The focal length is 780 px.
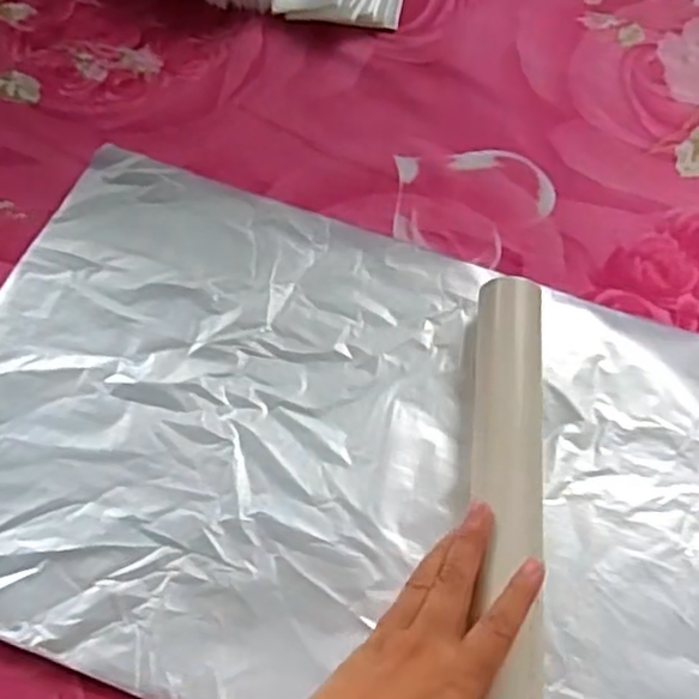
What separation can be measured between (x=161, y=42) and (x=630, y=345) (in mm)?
429

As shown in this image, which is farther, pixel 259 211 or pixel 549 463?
pixel 259 211

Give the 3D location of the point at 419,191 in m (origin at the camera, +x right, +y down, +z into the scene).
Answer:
(0.050, -0.114, 0.562)

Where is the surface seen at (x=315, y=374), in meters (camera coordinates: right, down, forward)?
(-0.020, 0.015, 0.483)

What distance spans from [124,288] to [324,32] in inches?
11.11

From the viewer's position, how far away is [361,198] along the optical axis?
1.823ft

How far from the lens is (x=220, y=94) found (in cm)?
60.3

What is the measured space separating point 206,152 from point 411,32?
20.9cm

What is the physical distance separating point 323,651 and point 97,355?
0.730 ft

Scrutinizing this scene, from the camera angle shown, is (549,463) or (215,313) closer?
(549,463)

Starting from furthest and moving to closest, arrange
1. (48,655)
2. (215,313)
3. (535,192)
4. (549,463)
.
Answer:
(535,192) > (215,313) > (549,463) > (48,655)

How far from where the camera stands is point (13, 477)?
17.72 inches

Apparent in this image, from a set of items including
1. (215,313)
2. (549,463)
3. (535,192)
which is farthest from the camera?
(535,192)

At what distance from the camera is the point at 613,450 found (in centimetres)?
45.9

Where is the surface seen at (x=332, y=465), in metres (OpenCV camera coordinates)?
(-0.009, 0.067, 0.453)

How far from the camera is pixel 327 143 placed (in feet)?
1.892

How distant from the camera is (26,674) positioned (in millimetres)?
406

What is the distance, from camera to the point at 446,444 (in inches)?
18.19

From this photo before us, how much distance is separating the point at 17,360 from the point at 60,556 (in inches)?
5.00

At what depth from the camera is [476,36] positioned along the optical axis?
640 millimetres

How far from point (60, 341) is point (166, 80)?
9.25 inches

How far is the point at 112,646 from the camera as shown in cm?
40.6

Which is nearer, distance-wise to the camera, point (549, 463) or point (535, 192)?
point (549, 463)
